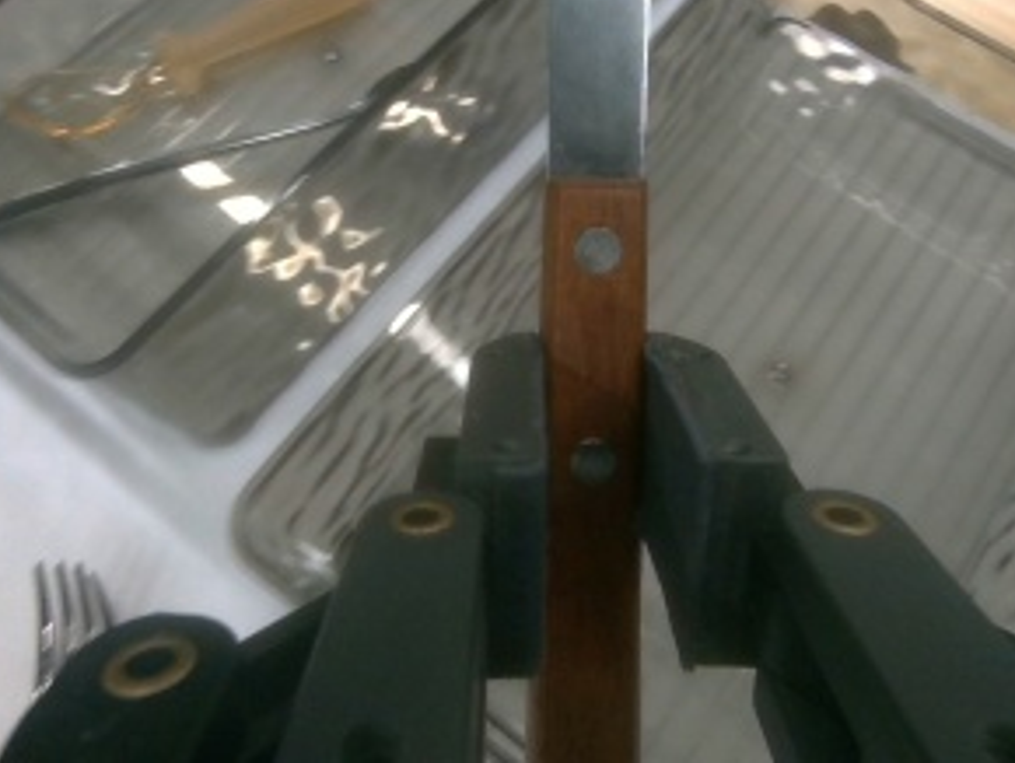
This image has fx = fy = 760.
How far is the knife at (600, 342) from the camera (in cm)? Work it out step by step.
True span ≈ 1.1 cm
Edge pixels: (545, 341), (643, 344)
Apparent span = √((643 - 545)² + (344 - 341)²) = 98 px
Depth = focal length × true span / apparent span = 760 × 1.1 / 98 = 8.5 cm
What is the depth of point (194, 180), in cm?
25.6
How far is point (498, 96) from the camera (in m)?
0.23
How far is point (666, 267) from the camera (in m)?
0.25
